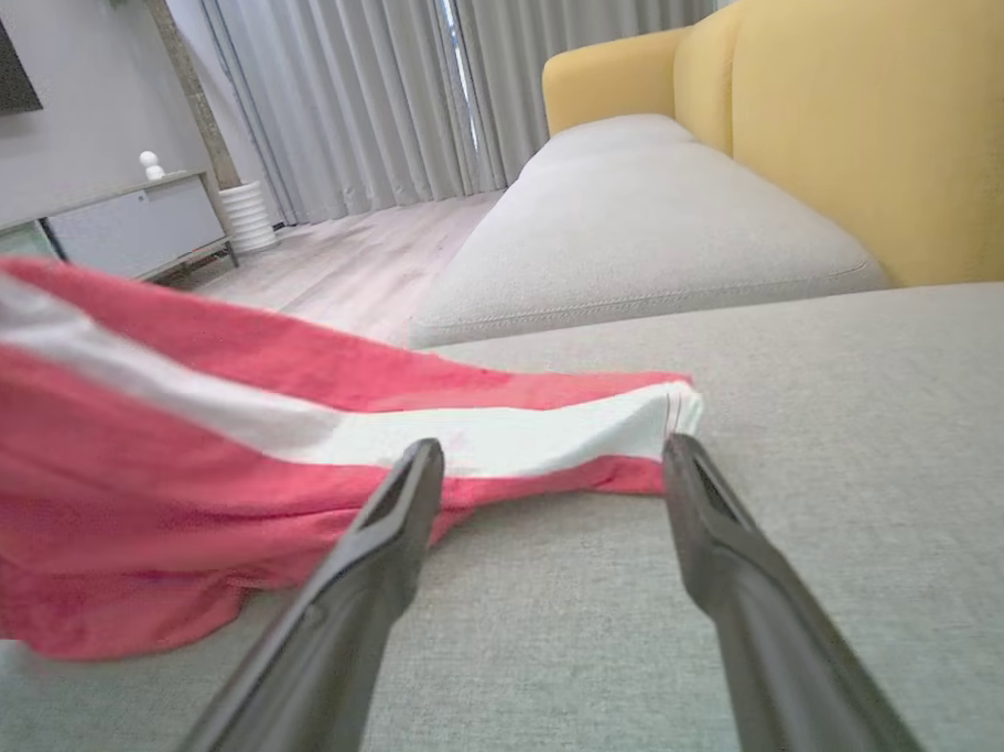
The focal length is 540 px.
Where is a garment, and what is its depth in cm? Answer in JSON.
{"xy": [204, 443], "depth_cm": 20.2}
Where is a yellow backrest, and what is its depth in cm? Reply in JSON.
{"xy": [995, 112], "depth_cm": 44.7}
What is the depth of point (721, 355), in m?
0.345
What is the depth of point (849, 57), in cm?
67.3
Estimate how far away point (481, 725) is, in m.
0.172
